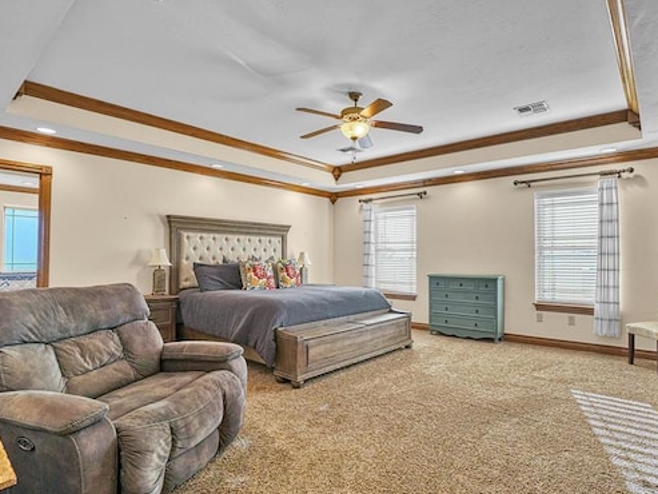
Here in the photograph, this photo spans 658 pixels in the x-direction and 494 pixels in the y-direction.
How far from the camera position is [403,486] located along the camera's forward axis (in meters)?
2.09

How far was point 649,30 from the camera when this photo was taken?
2130mm

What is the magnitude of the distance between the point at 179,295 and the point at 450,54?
3993 mm

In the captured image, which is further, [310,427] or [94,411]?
[310,427]

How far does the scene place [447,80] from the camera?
3.50m

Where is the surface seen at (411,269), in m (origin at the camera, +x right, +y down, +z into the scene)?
(1.40, 0.37, 6.83)

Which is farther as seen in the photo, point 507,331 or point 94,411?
point 507,331

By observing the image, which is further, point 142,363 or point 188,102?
point 188,102

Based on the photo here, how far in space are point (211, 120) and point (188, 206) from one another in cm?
144

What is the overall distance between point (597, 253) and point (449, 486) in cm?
402

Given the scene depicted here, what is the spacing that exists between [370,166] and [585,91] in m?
3.35

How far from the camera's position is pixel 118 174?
195 inches

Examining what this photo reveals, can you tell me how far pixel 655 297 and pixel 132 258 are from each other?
6.20 meters

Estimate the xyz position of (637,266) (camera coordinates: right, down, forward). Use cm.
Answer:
(361, 22, 468)

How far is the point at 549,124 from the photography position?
468cm

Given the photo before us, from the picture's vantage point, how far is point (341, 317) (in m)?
4.61

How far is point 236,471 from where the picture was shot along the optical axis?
2241 mm

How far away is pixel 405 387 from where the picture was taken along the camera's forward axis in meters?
3.64

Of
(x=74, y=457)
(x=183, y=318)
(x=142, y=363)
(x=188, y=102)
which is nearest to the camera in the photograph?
(x=74, y=457)

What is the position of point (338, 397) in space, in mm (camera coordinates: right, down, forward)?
(82, 1262, 3430)

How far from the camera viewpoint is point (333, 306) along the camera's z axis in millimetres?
4521

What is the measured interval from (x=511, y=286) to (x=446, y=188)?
69.6 inches

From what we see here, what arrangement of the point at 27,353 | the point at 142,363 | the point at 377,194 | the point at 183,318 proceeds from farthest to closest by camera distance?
the point at 377,194
the point at 183,318
the point at 142,363
the point at 27,353
